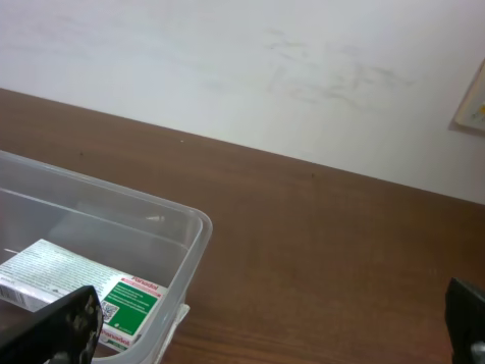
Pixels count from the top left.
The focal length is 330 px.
Q: Forward gap along the gripper's pointing direction between gripper tips and the container near <19, 202>?
A) 7 in
B) 4 in
A: A
Q: If you want to line up with the container near <19, 202>, is it a left or a right move?
A) right
B) left
A: B
